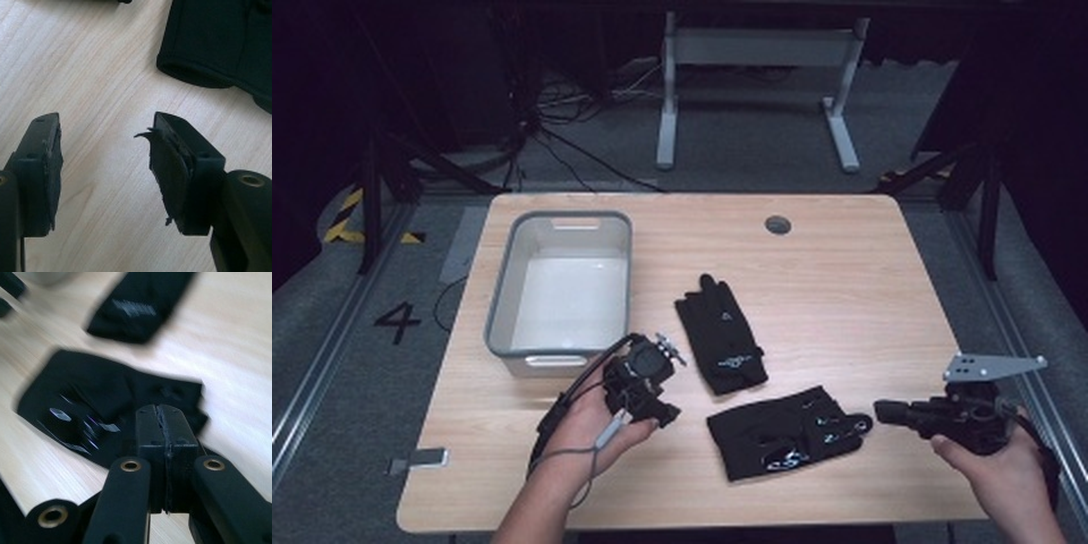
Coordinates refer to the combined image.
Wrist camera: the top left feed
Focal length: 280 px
[request] Distance, the surface at (241,89) to the glove cuff at (252,50)? Answer in metres. No need to be exact. Digits only.
[reply] 0.02
[request] Depth-wise, the surface at (239,260) or the glove cuff at (252,50): which comes first?
[reply] surface at (239,260)
[request] how far away is the surface at (43,231) from the camera in this shot
Answer in metres. No need to be exact. Digits only.
[reply] 0.08
